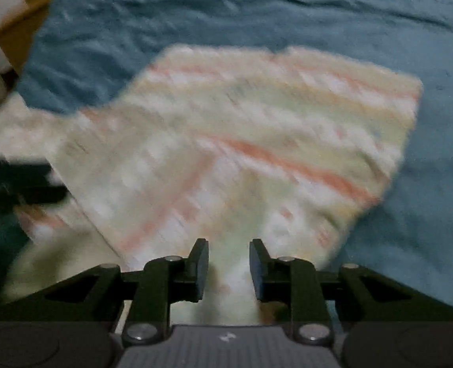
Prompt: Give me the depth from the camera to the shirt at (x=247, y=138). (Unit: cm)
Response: 23.6

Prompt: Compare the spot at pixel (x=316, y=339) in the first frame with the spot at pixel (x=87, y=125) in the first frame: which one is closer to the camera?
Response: spot at pixel (x=316, y=339) in the first frame

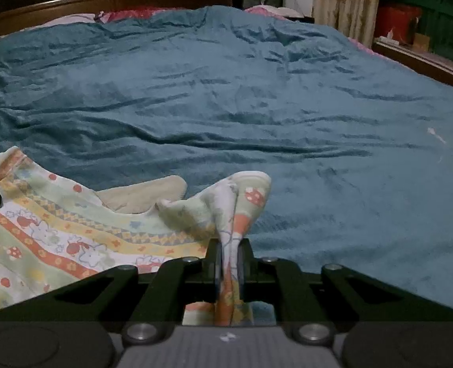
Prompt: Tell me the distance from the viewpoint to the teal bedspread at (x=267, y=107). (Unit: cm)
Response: 60.9

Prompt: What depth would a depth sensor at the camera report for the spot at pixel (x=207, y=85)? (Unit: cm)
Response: 69.1

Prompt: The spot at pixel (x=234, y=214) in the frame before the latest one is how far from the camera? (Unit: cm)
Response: 20.2

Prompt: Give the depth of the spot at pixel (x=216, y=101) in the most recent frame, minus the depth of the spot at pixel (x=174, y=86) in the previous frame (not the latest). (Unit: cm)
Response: 28.3

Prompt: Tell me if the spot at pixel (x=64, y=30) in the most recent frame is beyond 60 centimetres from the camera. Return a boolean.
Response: true

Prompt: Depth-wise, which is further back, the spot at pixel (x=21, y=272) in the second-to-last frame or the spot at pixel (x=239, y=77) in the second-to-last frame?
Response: spot at pixel (x=239, y=77) in the second-to-last frame

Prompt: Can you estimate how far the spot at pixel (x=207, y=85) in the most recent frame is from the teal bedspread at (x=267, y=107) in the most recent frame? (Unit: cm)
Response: 17.6

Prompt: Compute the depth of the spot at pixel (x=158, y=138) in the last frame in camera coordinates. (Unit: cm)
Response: 48.4

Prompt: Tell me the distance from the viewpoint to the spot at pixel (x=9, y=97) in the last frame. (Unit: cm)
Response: 69.4

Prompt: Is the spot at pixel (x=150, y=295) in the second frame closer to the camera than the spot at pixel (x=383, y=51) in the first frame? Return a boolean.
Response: true

